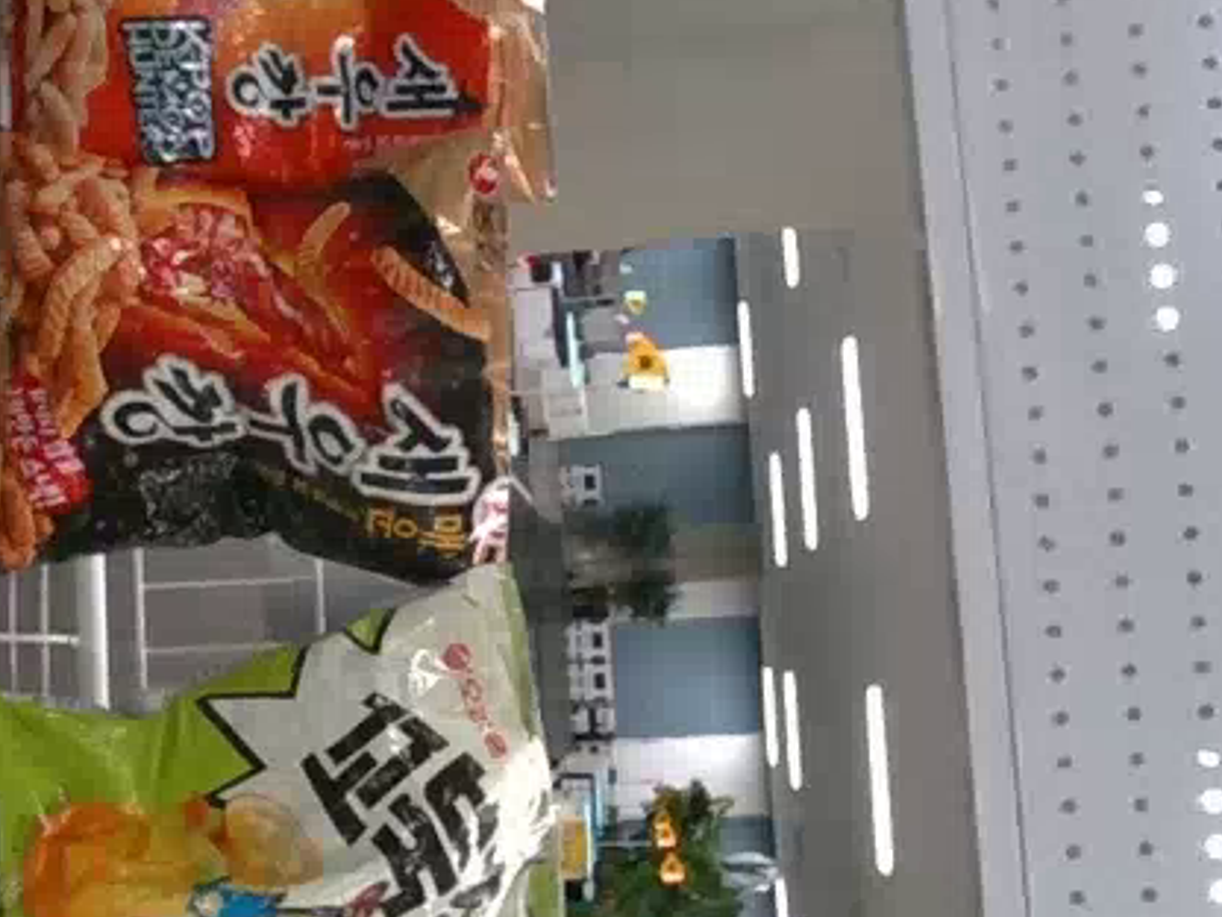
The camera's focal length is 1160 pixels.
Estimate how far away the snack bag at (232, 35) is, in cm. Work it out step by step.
Physical size ≈ 20.0 cm
Opposite edges: (7, 35), (539, 35)
Size in pixels = 539 - 7 = 532 px
Depth = focal length · physical size / size in pixels = 1160 · 20.0 / 532 = 43.6 cm
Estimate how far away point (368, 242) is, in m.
0.405
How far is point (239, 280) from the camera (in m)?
0.410
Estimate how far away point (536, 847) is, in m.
0.427
